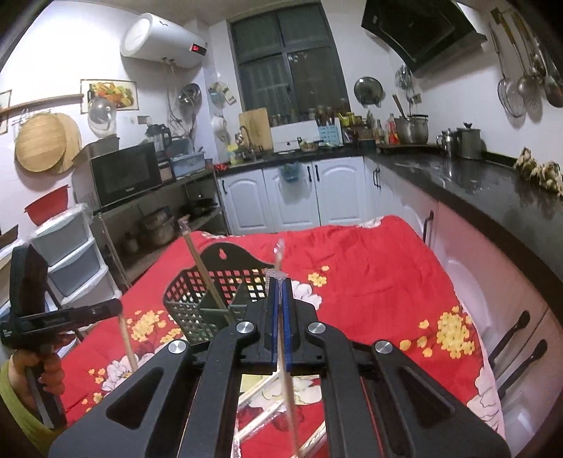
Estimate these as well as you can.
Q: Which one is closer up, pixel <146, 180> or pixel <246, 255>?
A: Pixel <246, 255> is closer.
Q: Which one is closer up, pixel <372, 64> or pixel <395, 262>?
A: Pixel <395, 262> is closer.
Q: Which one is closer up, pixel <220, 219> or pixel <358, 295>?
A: Pixel <358, 295> is closer.
